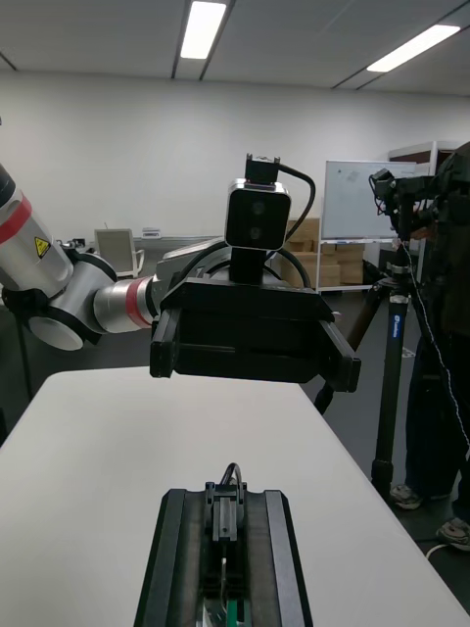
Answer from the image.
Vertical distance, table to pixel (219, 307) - 16.7 in
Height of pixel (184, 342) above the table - 15.7 in
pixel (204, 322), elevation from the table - 16.3 in
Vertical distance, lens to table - 19.3 in
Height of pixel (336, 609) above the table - 0.0 in
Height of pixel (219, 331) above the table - 16.0 in
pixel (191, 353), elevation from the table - 15.5 in
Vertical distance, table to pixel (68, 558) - 0.0 in
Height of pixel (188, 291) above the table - 17.2 in
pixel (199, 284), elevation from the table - 17.4 in
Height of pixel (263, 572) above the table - 16.6 in
